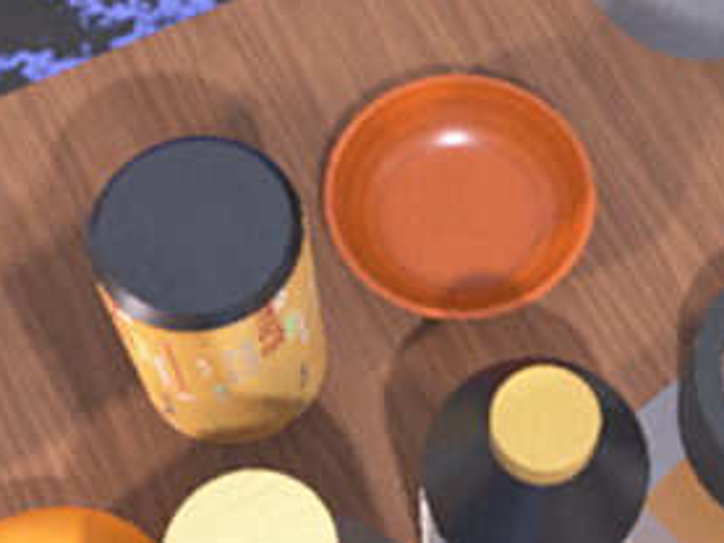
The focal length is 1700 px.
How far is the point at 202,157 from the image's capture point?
0.535 m

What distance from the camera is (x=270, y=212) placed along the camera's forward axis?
0.527 metres

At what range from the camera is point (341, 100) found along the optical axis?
0.680 m

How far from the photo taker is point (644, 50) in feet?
2.243

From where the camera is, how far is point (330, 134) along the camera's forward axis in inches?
26.54

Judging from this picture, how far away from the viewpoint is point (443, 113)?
660 mm
